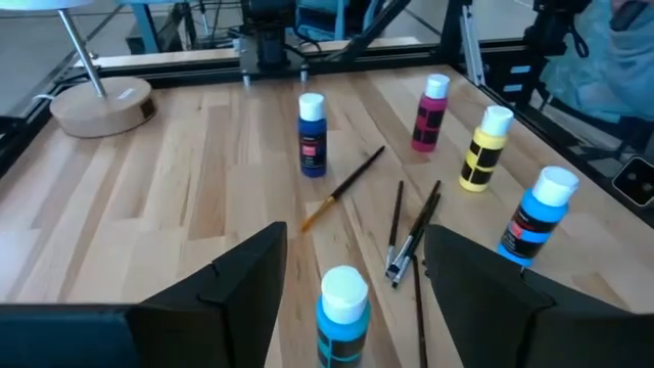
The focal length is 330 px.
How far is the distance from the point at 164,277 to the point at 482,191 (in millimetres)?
355

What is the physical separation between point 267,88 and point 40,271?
0.417m

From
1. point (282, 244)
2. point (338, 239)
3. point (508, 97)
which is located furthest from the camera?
point (508, 97)

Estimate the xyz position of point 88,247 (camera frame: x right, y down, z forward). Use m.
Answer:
(-0.241, 0.061, 0.328)

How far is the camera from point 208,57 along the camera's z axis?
2.329 feet

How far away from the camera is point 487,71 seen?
70.5 cm

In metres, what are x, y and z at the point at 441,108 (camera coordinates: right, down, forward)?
(0.140, -0.097, 0.411)

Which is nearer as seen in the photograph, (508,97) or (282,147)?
(282,147)

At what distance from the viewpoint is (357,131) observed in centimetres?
49.0

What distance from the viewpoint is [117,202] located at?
0.376 metres

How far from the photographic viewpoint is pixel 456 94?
58.1 centimetres

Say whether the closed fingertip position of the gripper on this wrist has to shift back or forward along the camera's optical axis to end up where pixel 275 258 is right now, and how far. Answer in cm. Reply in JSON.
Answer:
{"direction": "back", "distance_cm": 2.1}

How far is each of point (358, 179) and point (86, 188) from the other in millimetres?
328

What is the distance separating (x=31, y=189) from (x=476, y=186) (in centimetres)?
52.8

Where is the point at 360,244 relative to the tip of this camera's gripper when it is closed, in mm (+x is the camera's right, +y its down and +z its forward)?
(21, 39, 223)

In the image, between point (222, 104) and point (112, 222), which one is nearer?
point (112, 222)

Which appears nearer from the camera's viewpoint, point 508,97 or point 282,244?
point 282,244

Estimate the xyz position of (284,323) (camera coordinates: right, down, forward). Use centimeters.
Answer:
(-3.7, 11.2, 27.1)

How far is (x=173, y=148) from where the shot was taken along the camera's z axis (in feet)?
1.498

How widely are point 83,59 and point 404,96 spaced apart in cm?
49.4

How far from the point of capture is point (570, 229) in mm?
348

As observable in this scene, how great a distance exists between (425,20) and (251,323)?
13.523 feet

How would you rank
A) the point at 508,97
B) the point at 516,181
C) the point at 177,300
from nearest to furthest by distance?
the point at 177,300 → the point at 516,181 → the point at 508,97

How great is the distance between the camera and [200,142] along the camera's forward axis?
468 millimetres

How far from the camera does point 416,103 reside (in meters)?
0.558

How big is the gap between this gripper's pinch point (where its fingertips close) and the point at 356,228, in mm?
242

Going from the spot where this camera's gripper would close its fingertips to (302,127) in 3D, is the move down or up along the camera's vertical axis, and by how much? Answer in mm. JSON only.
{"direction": "up", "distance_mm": 85}
